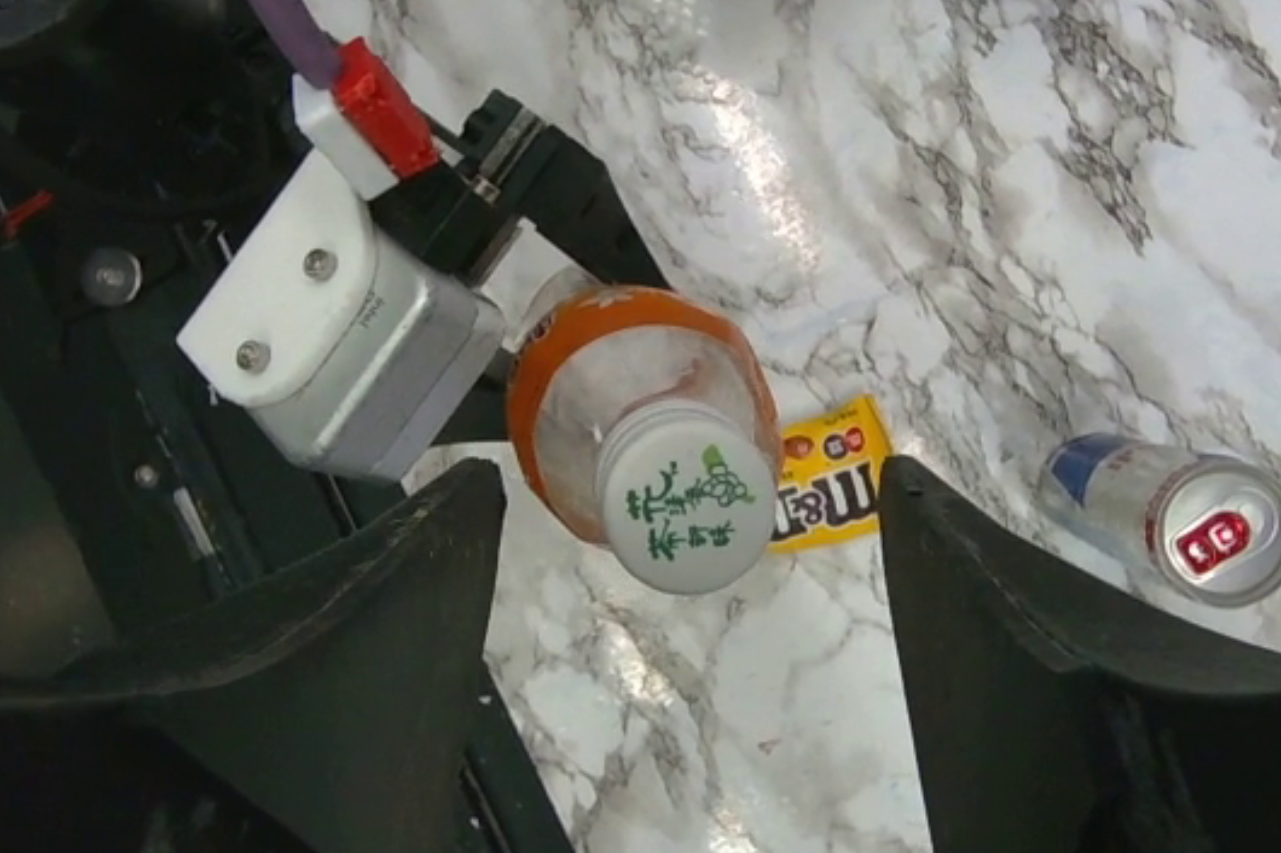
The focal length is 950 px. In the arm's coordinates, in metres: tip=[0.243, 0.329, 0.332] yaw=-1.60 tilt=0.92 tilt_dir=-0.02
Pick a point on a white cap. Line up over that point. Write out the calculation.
White cap: at (685, 503)
Going straight down, the gripper lands at: (687, 475)
Gap right in the image ≈ 0.000 m
Gap up in the image ≈ -0.004 m
Image right, in the arm's axes = (cos(yaw), sin(yaw)) = (cos(-1.60), sin(-1.60)) = (-0.029, -1.000)
Image up, in the arm's axes = (-sin(yaw), cos(yaw)) = (1.000, -0.029)
Move = gap right × image right + gap up × image up = 0.000 × (-0.029, -1.000) + (-0.004) × (1.000, -0.029) = (-0.004, 0.000) m
Target = tip + move = (0.243, 0.329) + (-0.004, 0.000) = (0.239, 0.329) m
Length of the move = √((-0.004)² + 0.000²) = 0.004 m
Lined up before the move (within 0.02 m)? 0.004 < 0.02, so yes
